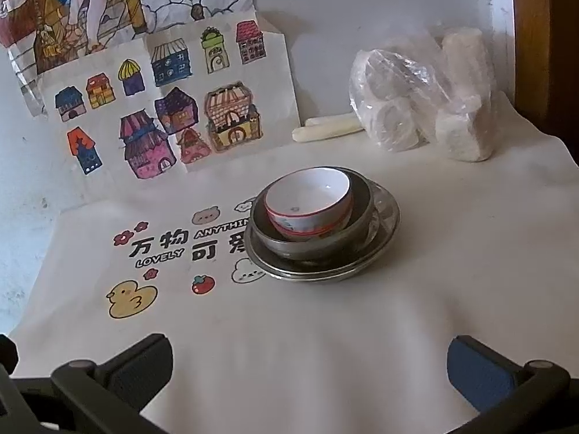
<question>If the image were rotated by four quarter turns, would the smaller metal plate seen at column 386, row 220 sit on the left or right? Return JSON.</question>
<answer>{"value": "right"}</answer>
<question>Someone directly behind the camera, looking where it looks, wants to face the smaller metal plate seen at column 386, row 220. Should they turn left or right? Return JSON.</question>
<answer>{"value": "right"}</answer>
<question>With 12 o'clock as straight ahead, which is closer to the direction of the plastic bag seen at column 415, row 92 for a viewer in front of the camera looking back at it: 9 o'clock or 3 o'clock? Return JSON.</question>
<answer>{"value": "9 o'clock"}</answer>
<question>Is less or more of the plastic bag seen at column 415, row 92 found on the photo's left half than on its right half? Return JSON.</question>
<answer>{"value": "less"}</answer>
